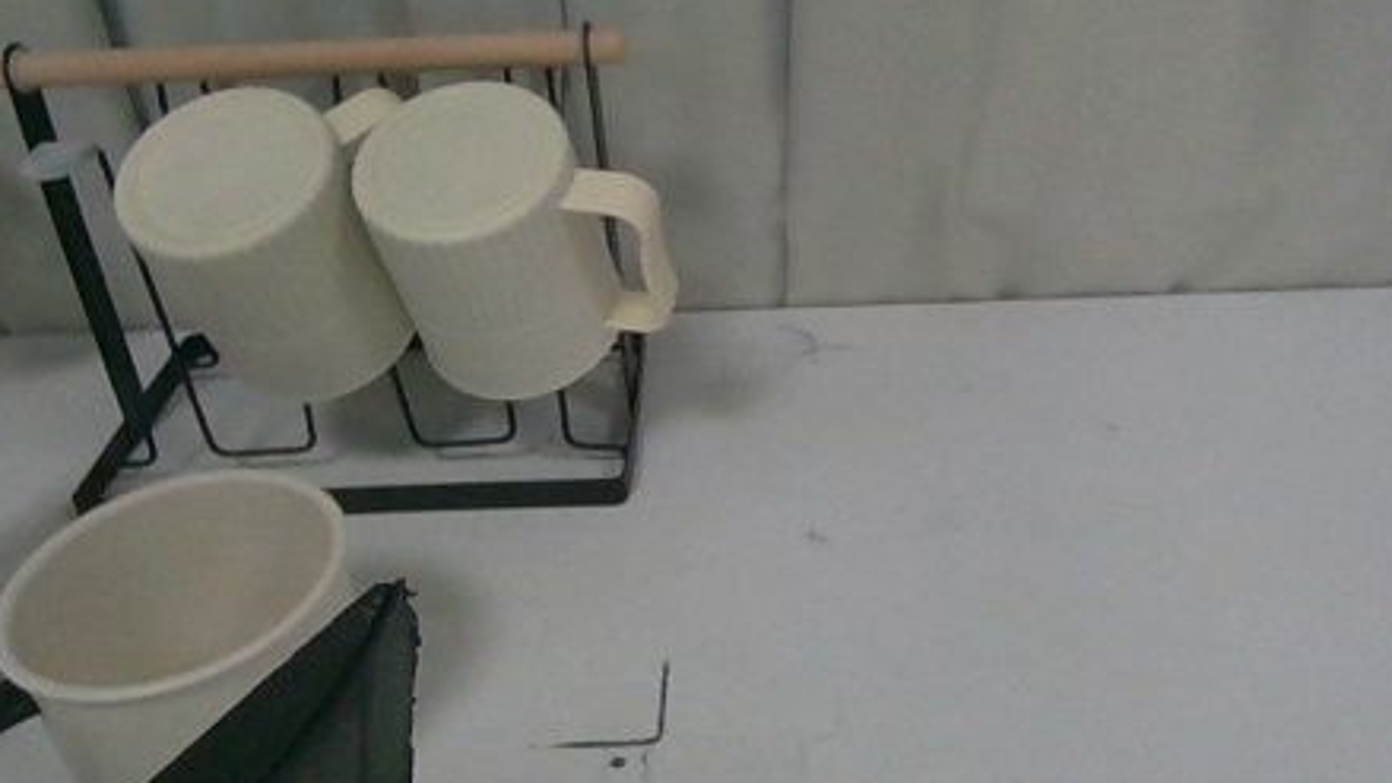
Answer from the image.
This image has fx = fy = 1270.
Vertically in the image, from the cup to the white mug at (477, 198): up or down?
Up.

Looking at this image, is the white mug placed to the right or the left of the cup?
Right.

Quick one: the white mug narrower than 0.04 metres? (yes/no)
No.

